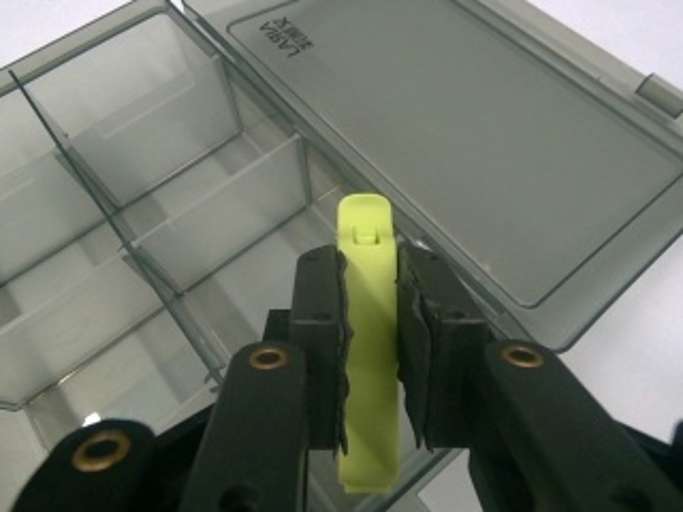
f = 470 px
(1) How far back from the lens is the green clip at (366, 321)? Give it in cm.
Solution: 9.0
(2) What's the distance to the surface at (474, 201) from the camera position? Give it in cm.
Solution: 17.9
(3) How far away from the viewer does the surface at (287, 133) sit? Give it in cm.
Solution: 16.0
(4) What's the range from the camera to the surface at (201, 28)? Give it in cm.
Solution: 18.1
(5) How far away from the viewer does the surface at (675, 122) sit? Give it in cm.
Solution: 19.1
